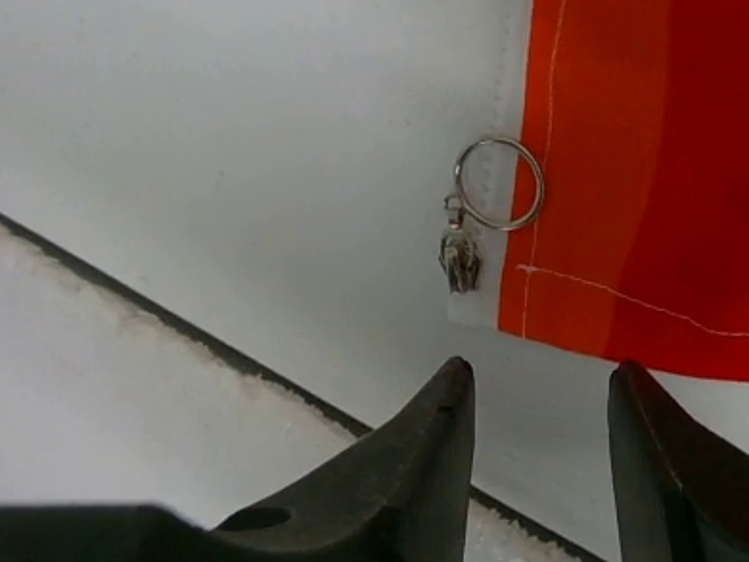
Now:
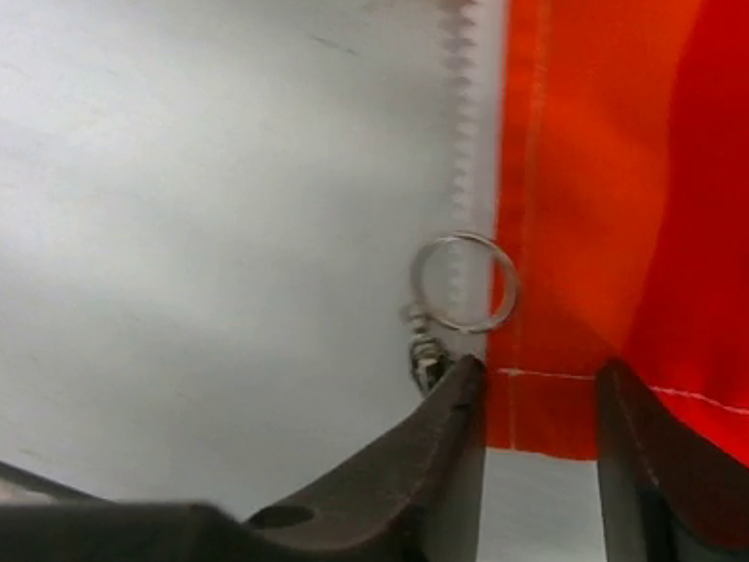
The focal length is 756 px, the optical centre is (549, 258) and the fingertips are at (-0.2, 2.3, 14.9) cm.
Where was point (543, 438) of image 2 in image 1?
[553, 330]
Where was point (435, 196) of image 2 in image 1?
[479, 100]
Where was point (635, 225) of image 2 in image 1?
[637, 136]
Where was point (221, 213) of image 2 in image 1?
[301, 101]
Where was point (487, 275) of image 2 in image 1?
[512, 178]
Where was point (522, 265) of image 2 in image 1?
[543, 171]
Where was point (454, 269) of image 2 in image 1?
[486, 170]
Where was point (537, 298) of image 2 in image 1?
[553, 204]
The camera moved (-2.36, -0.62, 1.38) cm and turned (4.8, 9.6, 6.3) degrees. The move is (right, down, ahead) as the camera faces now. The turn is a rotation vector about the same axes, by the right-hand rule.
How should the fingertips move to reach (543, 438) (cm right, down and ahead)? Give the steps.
Same point in image 1: (553, 330)
Lens distortion: small
Corrected for the turn = (553, 330) rotated by (-4.8, -9.6, -6.3) degrees = (436, 402)
Shift in x = 436 - 543 = -107 px
Pixels from centre = 436 - 549 = -113 px
Depth = (focal length · move right - pixels from centre · move ahead) / shift = (756 · (-2.36) - (-113) · 1.38) / (-107) = (-1784.16 - (-155.94)) / (-107) = -1628.22 / (-107) = 15.2 cm
Right of the camera = (x - centre x) · depth / focal length = (543 - 549) · 15.2 / 756 = -0.1 cm
Down from the camera = (y - centre y) · depth / focal length = (438 - 258) · 15.2 / 756 = 3.6 cm
Offset = (right, down, depth) - fingertips = (-0.1, 3.6, 15.2) - (-0.2, 2.3, 14.9) = (0.1, 1.3, 0.3) cm
Would the fingertips close on that exact spot? maybe
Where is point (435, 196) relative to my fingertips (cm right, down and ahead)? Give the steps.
Same point in image 1: (479, 100)
Lens distortion: small
Corrected for the turn = (479, 100) rotated by (-4.8, -9.6, -6.3) degrees = (336, 177)
Shift in x = 336 - 435 = -99 px
Pixels from centre = 336 - 549 = -213 px
Depth = (focal length · move right - pixels from centre · move ahead) / shift = (756 · (-2.36) - (-213) · 1.38) / (-99) = (-1784.16 - (-293.94)) / (-99) = -1490.22 / (-99) = 15.1 cm
Right of the camera = (x - centre x) · depth / focal length = (435 - 549) · 15.1 / 756 = -2.3 cm
Down from the camera = (y - centre y) · depth / focal length = (196 - 258) · 15.1 / 756 = -1.2 cm
Offset = (right, down, depth) - fingertips = (-2.3, -1.2, 15.1) - (-0.2, 2.3, 14.9) = (-2.1, -3.5, 0.2) cm
Would the fingertips close on that exact spot? no
